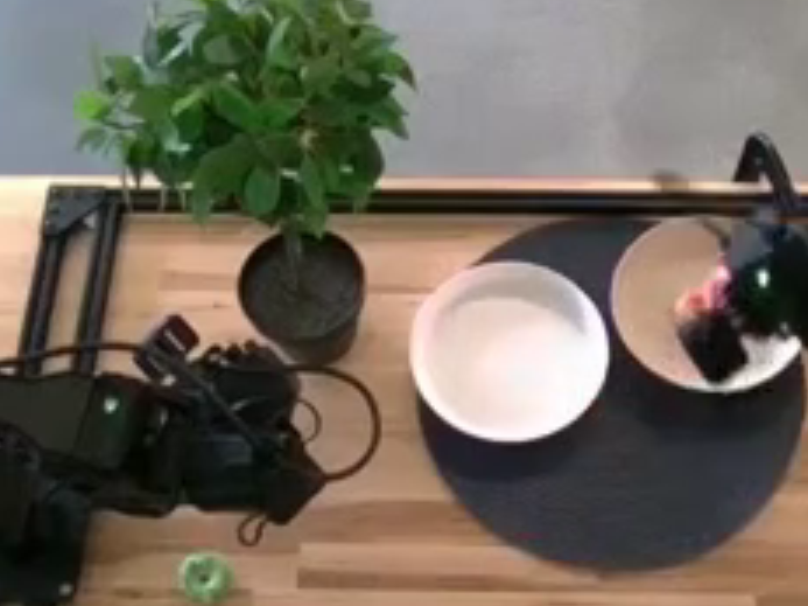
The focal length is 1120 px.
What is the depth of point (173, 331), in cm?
86.5
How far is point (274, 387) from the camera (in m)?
0.832
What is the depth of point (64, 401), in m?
0.720
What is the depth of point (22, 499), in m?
0.921
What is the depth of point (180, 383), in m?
0.883
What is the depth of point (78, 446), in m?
0.712
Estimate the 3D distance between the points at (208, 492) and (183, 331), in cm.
16.3
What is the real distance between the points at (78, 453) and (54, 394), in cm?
4.3
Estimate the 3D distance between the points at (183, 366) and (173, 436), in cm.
13.2
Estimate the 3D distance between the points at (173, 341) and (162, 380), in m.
0.036
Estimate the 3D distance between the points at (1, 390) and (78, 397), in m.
0.047
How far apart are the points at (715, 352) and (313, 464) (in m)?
0.351
